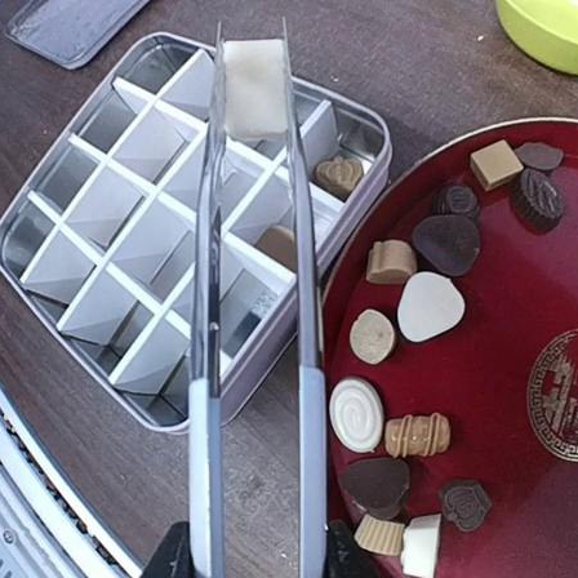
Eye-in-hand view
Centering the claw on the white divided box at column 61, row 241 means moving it 0.114m left and 0.026m up.
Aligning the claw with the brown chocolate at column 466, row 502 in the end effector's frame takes 0.100m right and 0.070m down.
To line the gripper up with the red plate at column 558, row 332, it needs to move 0.158m right.
